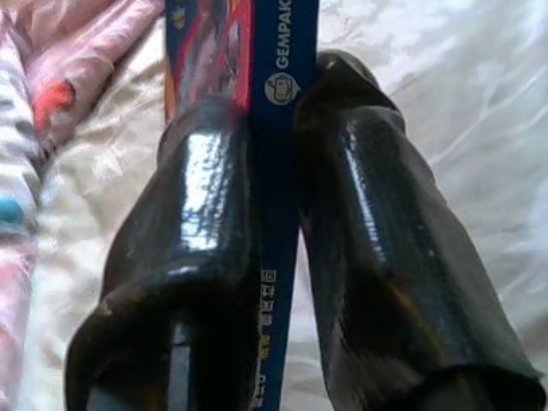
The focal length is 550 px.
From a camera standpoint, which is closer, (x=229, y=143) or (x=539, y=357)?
(x=229, y=143)

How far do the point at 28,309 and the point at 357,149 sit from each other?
31.4cm

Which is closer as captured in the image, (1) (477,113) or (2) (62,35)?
(1) (477,113)

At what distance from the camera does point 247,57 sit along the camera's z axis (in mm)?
75

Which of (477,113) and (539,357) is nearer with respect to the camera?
(539,357)

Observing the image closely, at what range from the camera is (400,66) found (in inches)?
12.86

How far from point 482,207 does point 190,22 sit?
152 mm

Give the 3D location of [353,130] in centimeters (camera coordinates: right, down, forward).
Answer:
(1.0, -1.0, 7.1)

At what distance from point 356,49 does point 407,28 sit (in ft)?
0.116

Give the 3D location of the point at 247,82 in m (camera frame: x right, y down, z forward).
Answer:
(-0.004, -0.018, 0.076)

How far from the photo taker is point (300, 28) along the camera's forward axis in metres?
0.072

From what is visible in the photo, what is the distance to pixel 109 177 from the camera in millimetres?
399

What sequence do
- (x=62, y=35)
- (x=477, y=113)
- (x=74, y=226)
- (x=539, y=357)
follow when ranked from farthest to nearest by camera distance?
(x=62, y=35) > (x=74, y=226) > (x=477, y=113) > (x=539, y=357)

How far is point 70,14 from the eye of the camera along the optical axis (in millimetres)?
558

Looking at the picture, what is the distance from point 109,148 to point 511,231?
311mm

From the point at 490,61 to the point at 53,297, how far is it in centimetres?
29.7

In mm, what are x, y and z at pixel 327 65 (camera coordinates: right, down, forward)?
(8, -20, 77)

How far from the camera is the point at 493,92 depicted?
281 millimetres

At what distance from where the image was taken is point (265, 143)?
80mm

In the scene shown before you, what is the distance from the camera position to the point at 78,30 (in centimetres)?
55.0

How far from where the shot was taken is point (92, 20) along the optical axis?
1.805 ft

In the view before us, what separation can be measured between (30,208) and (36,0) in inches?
11.98

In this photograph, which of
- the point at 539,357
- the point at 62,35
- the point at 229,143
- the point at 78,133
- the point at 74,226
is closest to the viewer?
the point at 229,143
